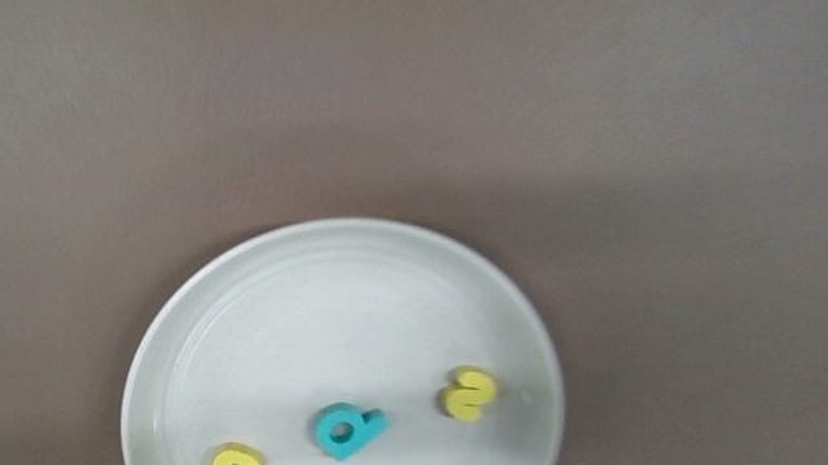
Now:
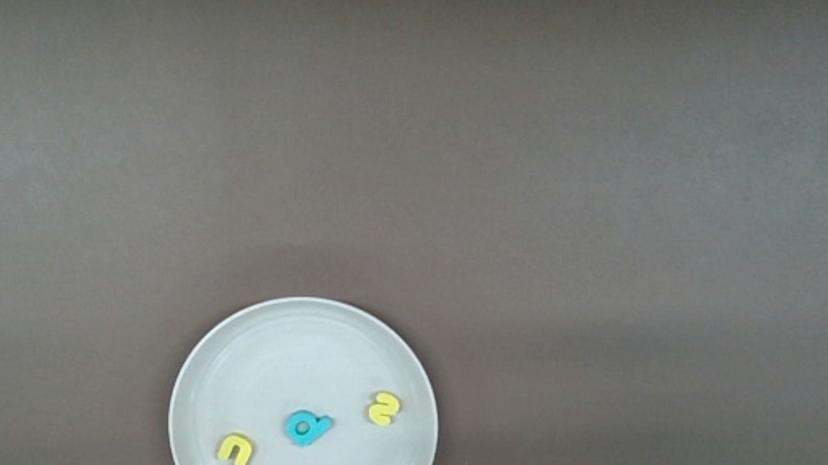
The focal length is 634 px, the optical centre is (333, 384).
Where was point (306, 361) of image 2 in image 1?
[345, 325]
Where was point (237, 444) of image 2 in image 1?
[237, 463]
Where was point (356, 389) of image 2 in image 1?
[426, 365]
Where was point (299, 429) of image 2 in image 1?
[336, 434]
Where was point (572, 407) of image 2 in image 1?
[751, 381]
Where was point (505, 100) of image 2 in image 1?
out of view
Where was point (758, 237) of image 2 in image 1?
out of view
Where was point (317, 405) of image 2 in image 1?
[363, 394]
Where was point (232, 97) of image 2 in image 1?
out of view
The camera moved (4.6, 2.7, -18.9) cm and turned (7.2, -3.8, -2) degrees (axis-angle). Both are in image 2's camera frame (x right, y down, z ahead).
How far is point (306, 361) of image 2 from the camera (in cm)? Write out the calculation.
Same point in image 1: (345, 325)
Lens distortion: small
Without the rotation = (345, 325) rotated by (-7.2, 3.8, 2) degrees = (388, 406)
Shift in x = 388 - 306 = 82 px
Pixels from centre = 388 - 333 = 55 px
Depth = (focal length × move right - pixels from centre × move ahead) / shift = (634 × 4.6 - 55 × (-18.9)) / 82 = (2916.4 - (-1039.5)) / 82 = 3955.9 / 82 = 48.2 cm
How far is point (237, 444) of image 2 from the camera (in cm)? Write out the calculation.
Same point in image 1: (237, 463)
Lens distortion: small
Without the rotation = (237, 463) rotated by (-7.2, 3.8, 2) degrees = (274, 542)
Shift in y = 542 - 444 = 98 px
Pixels from centre = 542 - 384 = 158 px
Depth = (focal length × move down - pixels from centre × move ahead) / shift = (634 × 2.7 - 158 × (-18.9)) / 98 = (1711.8 - (-2986.2)) / 98 = 4698 / 98 = 47.9 cm
